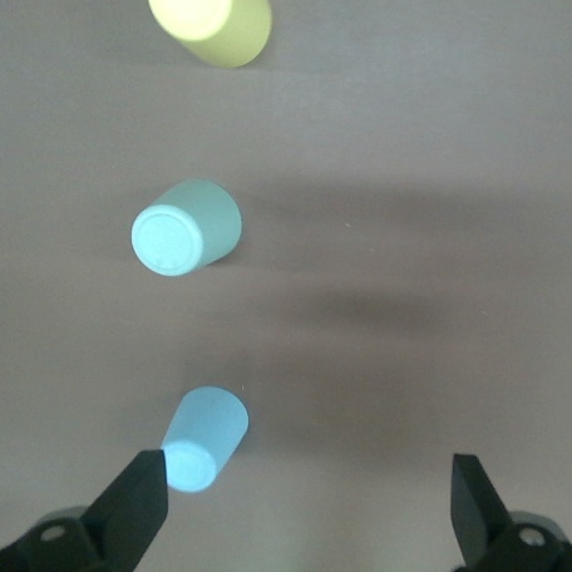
how long is the thing, the blue cup at [205, 438]
[centimetres] Leave out the unit.
=> 10.3
3 centimeters wide hole, the blue cup at [205, 438] pass or not
=> no
If I drew a straight line from the blue cup at [205, 438] to the mint cup at [187, 226], how long would it be in centimetres? Leave out the unit.
=> 20.0
